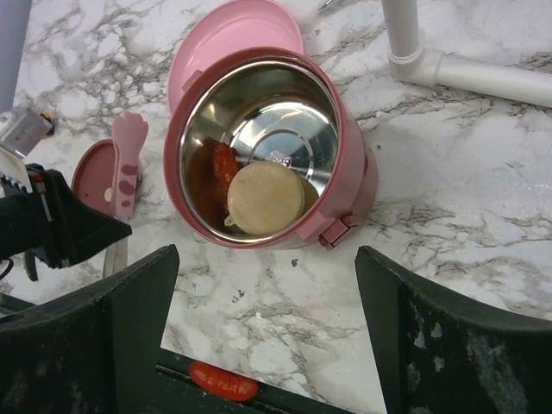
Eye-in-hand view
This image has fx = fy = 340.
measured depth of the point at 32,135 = 30.1 cm.
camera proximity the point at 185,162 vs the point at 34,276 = The point at 185,162.
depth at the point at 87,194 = 54.2 cm.
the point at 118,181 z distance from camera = 42.4 cm.
